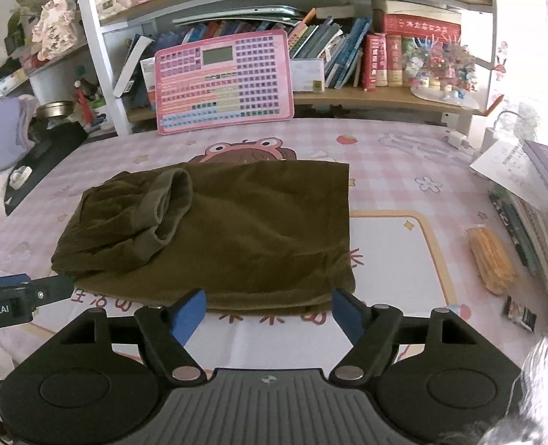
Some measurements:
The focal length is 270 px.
Question: For this image, determine the depth of the pink keyboard toy at 224,80.
Answer: ~53.9 cm

Question: Depth reading at the olive-brown garment at 239,232?
Answer: ~28.7 cm

Question: Checking: how far is the table at 406,158 from my camera right now?
Answer: ~41.4 cm

Question: Less than 20 cm from the camera: is that where the spot at 272,162 is? Yes or no?
Answer: no

Question: What depth does the camera see the orange packet at 491,258 at?
Answer: ~21.9 cm

Question: Which sits further from the lens, the spot at 104,190 or the spot at 274,69?
Answer: the spot at 274,69

Question: Please compute the straight-line distance between the orange packet at 491,258 and the spot at 498,173.
Answer: ~13.3 cm

Question: In this picture, how far from the camera is the spot at 498,173?
Answer: ~26.8 cm

